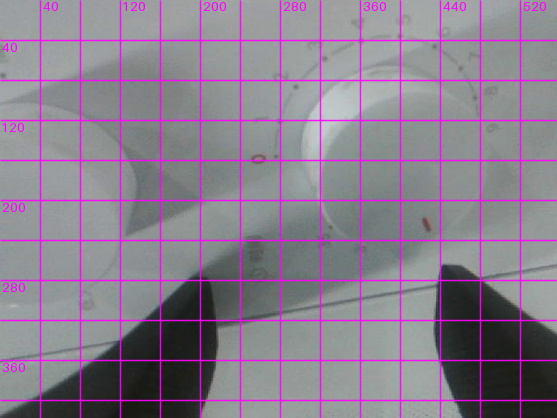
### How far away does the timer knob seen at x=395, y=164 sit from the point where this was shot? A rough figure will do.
~4 inches

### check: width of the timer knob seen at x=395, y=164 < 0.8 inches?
no

